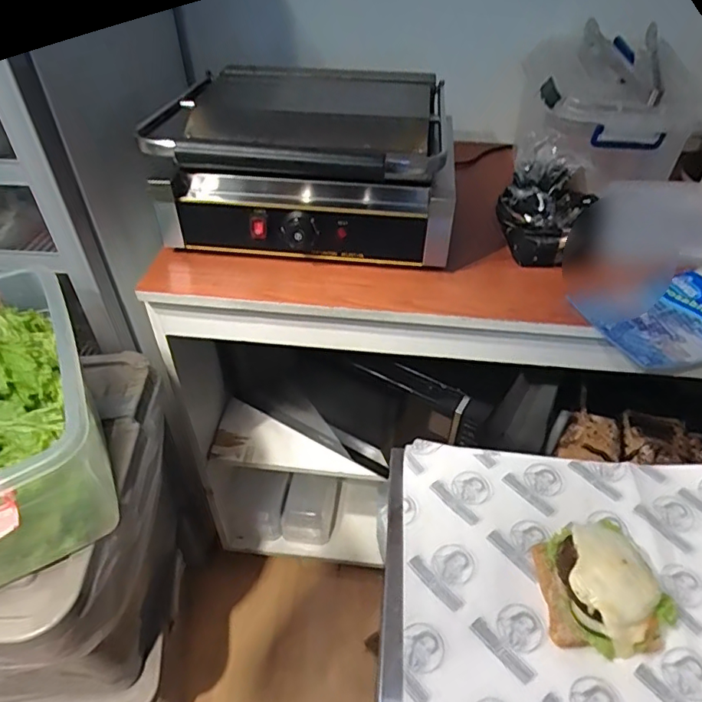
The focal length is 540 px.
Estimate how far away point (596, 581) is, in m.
0.491
